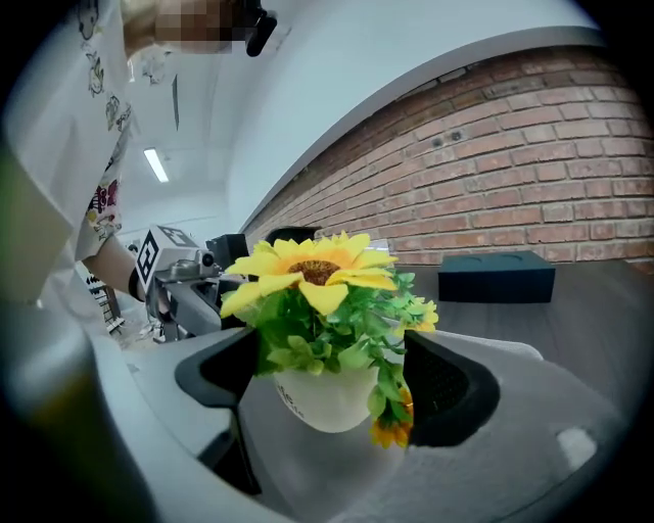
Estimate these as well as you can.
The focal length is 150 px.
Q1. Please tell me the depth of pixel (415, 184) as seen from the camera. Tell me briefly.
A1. The estimated depth of pixel (415, 184) from the camera is 19.7 inches.

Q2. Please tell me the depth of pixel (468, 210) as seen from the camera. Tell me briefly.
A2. The estimated depth of pixel (468, 210) from the camera is 15.2 inches.

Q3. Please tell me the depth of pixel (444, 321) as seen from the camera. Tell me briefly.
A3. The estimated depth of pixel (444, 321) from the camera is 8.8 inches.

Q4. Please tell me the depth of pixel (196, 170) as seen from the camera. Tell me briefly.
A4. The estimated depth of pixel (196, 170) from the camera is 97.9 inches.

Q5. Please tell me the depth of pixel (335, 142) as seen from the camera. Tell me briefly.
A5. The estimated depth of pixel (335, 142) from the camera is 28.4 inches.

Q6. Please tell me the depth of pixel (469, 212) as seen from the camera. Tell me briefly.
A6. The estimated depth of pixel (469, 212) from the camera is 15.1 inches.

